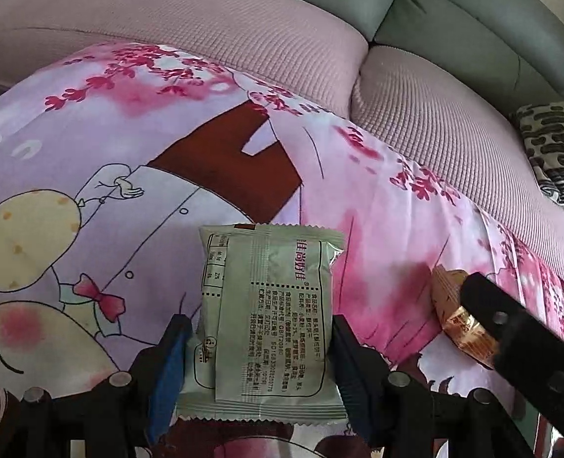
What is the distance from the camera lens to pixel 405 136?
1.121ft

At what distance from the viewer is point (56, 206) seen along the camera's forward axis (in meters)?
0.13

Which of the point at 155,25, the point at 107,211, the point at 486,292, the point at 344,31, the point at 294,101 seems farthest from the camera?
the point at 344,31

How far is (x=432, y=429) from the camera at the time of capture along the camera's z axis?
0.172 feet

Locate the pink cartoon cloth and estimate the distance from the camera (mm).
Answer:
(60, 181), 137 mm

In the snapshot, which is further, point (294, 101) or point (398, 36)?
point (398, 36)

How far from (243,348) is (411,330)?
0.400ft

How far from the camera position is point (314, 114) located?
0.868 feet

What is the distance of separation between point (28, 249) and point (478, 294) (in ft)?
0.70

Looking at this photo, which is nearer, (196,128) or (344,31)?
(196,128)

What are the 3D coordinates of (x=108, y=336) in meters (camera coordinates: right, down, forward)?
(-0.074, 0.046, 0.109)

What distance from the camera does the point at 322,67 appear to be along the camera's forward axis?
381mm

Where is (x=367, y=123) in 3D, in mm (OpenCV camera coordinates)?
(109, -133, 356)

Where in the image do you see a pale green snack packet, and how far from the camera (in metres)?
[270, 315], 0.104 metres

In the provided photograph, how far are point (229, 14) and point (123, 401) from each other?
518 mm

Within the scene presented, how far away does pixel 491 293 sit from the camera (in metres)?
0.11

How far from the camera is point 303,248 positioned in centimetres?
12.1

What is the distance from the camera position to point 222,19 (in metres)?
0.37

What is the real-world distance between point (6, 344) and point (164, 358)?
89mm
